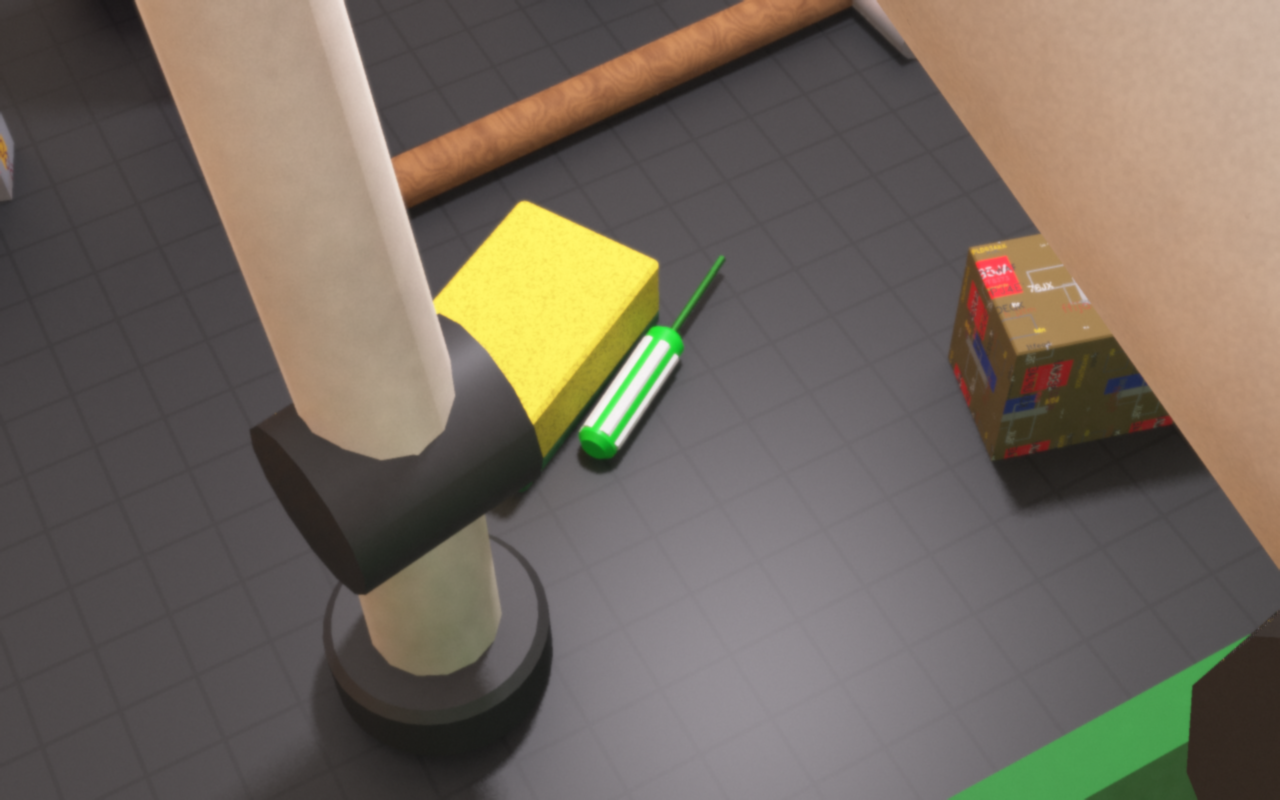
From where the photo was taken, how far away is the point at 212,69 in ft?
1.532

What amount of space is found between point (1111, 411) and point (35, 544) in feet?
1.508

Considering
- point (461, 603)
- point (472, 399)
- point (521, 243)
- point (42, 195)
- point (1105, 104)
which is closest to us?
point (1105, 104)

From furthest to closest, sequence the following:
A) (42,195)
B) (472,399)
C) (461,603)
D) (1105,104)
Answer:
(42,195), (461,603), (472,399), (1105,104)

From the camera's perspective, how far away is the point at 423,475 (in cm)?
57.9

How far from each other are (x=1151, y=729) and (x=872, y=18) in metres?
0.472

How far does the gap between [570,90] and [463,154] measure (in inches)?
2.51

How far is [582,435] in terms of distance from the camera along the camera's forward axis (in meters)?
0.774

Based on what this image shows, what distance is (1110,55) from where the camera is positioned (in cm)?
16.6

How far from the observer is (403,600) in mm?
639

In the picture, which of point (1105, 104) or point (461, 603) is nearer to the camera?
point (1105, 104)

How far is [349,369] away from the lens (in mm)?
544

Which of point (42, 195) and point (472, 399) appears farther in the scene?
point (42, 195)

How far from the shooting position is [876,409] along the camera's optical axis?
0.796m

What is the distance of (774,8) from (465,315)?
25.4cm

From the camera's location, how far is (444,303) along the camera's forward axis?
785mm

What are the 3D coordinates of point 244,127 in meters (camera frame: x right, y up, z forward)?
(-0.105, 0.072, 0.480)

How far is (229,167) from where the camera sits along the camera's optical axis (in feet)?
1.615

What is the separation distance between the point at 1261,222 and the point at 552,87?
0.742m

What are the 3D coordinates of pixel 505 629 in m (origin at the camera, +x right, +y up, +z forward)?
(-0.052, -0.088, 0.696)

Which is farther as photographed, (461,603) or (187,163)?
(187,163)

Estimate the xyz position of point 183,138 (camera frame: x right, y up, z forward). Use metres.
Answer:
(-0.228, 0.131, 0.903)
